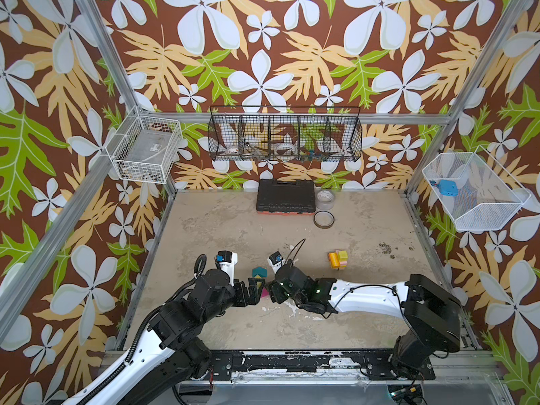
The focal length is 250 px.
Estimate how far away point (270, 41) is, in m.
0.76
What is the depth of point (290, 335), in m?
0.82
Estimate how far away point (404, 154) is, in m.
1.10
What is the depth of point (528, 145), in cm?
66.5
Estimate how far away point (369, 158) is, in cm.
112.3
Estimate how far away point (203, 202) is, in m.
1.19
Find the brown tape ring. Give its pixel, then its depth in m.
(322, 219), 1.106 m
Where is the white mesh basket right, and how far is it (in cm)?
(478, 194), 82.8 cm
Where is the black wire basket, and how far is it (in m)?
(249, 134), 0.990 m
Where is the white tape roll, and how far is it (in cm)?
(284, 148), 100.3 cm
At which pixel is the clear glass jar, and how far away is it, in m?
(324, 198), 1.187 m
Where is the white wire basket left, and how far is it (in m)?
(144, 149), 0.871 m
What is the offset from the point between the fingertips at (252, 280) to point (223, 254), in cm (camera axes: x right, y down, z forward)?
-6.8, -8.8, -8.6
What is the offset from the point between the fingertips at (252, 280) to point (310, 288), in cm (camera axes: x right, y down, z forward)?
15.8, 0.0, -8.4
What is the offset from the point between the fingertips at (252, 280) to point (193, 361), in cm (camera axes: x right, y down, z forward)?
-14.3, 18.4, -9.4
